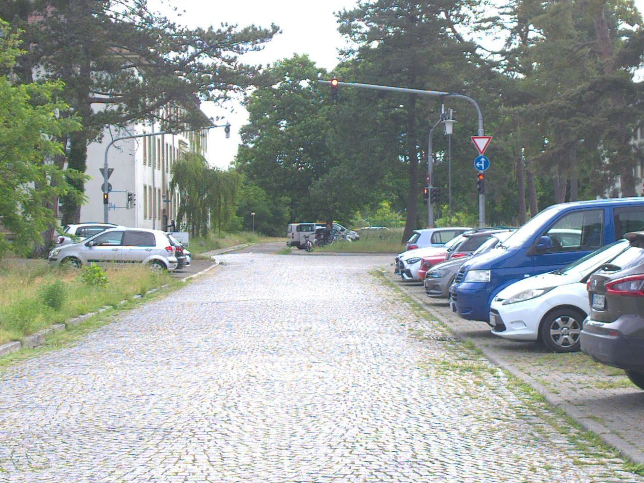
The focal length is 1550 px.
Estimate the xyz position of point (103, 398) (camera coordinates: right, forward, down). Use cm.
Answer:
(-199, 1406, 142)

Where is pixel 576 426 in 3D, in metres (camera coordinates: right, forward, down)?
(2.09, 12.77, 1.51)

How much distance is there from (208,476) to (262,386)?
4.96 m

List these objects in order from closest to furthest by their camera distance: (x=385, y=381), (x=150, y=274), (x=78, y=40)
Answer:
(x=385, y=381)
(x=150, y=274)
(x=78, y=40)

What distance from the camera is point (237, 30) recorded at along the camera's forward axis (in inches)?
2576

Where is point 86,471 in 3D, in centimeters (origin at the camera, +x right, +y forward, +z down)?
(-152, 999, 148)

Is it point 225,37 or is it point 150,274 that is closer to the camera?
point 150,274

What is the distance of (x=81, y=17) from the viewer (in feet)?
200

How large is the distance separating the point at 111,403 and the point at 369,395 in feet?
7.62

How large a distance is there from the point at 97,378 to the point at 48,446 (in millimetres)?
4989

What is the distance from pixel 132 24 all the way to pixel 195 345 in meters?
45.8

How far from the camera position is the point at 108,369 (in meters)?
17.2

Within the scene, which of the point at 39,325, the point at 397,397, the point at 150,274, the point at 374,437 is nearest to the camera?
the point at 374,437

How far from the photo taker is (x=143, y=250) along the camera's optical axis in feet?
148

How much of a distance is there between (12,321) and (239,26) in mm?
45326

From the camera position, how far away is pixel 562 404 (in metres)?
14.2

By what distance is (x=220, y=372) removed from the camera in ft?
53.4

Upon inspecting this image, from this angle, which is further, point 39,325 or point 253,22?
point 253,22

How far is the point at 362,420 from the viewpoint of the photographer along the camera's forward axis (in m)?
12.2

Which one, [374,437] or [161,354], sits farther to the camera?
[161,354]

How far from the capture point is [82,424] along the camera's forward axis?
12130mm

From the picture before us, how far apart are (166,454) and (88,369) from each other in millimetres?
7057

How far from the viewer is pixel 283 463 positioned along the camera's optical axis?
10.1 meters
